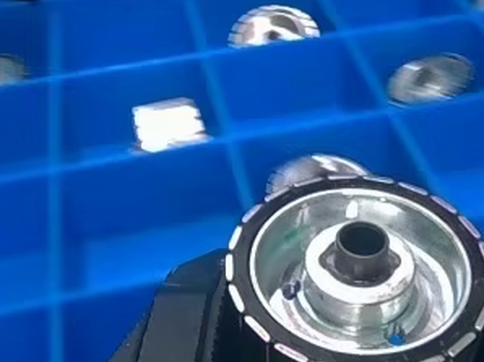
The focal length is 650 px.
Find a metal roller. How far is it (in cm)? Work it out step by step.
Pixel: (361, 278)
Endpoints: (226, 268), (471, 355)
Apparent size = √((471 - 226)² + (355 - 268)²) = 260 px
True size ≈ 3.2 cm
Depth = focal length × true size / apparent size = 650 × 3.2 / 260 = 8.0 cm
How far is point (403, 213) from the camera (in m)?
0.094
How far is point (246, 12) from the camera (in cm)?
24.9
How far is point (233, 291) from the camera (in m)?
0.082
